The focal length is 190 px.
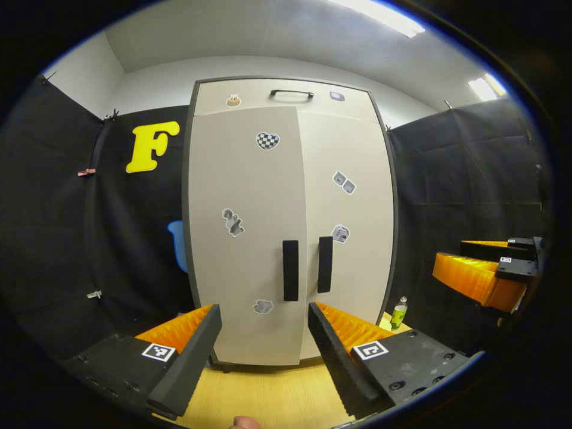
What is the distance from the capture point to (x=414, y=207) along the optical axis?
985mm

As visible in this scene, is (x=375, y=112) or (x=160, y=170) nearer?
(x=375, y=112)

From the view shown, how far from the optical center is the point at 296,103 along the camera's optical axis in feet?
1.446

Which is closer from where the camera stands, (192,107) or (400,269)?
(192,107)

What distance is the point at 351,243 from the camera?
0.430 metres

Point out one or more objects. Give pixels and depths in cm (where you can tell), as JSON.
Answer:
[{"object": "long black vertical handle", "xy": [290, 270], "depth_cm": 35.2}, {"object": "black curved handle", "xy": [291, 93], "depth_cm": 43.7}, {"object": "tall beige two-door shoe cabinet", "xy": [293, 196], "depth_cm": 36.2}, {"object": "small green-labelled plastic bottle", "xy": [398, 312], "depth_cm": 59.6}, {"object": "pale wooden floor", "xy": [264, 397]}]

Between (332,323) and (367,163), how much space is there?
0.442m

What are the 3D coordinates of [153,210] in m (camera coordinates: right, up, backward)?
(-0.643, 0.027, -0.767)

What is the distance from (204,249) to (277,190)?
8.25 inches

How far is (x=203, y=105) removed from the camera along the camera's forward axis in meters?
0.395

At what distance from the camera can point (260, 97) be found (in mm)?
423

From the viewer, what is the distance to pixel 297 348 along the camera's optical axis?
37.6 cm

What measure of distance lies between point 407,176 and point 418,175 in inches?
3.11

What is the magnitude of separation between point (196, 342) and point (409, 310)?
1.366 meters

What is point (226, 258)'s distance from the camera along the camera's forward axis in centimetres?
37.0

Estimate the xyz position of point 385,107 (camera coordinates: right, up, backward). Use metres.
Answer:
(0.881, 1.021, -1.216)

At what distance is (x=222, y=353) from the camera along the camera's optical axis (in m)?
0.359

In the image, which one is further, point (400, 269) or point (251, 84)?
point (400, 269)
